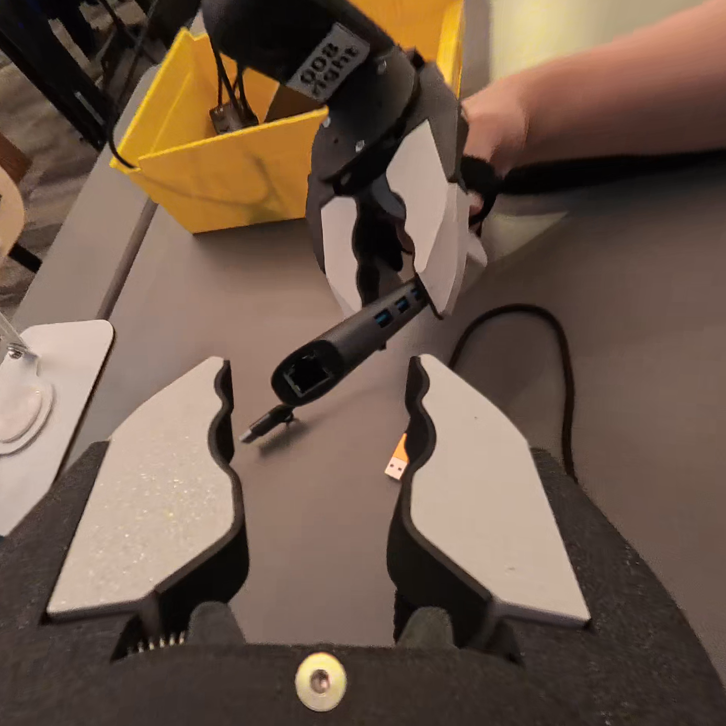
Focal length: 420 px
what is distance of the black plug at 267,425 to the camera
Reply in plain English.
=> Estimated at 30.3 cm.
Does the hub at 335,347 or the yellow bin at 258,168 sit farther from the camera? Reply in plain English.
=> The yellow bin is further away.
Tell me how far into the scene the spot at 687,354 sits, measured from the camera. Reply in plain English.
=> 26.5 cm from the camera.
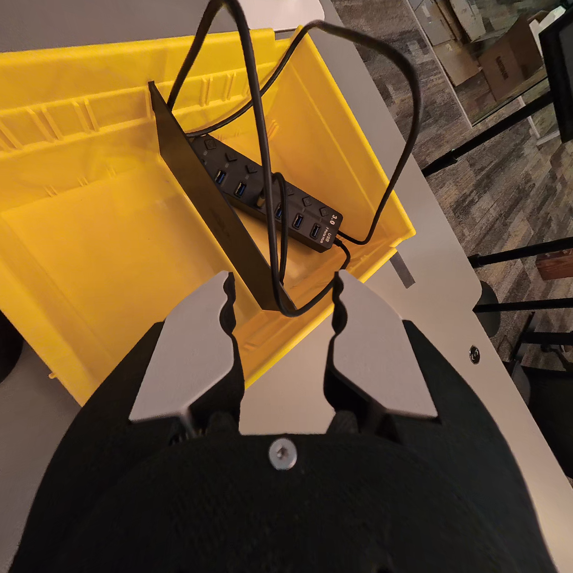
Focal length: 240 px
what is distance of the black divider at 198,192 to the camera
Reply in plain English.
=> Estimated at 20.8 cm.
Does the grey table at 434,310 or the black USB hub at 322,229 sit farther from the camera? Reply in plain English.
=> The grey table is further away.
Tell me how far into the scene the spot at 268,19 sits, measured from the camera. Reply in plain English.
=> 32.1 cm from the camera.
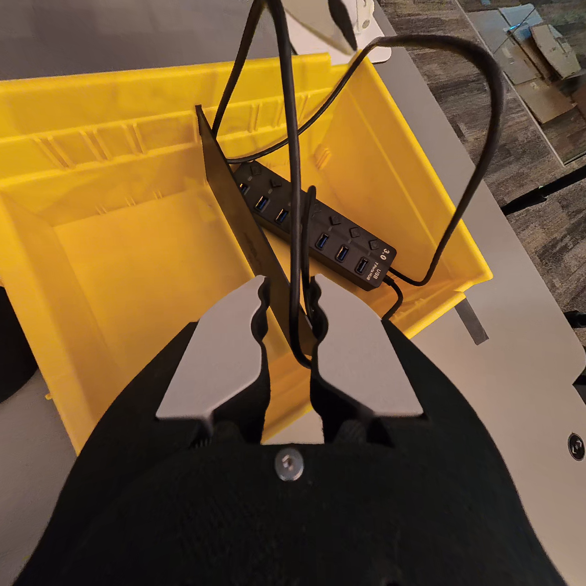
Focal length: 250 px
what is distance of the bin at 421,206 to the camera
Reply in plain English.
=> Estimated at 20.8 cm.
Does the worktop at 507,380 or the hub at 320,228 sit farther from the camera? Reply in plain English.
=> The worktop is further away.
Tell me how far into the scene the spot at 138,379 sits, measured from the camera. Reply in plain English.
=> 7.2 cm from the camera.
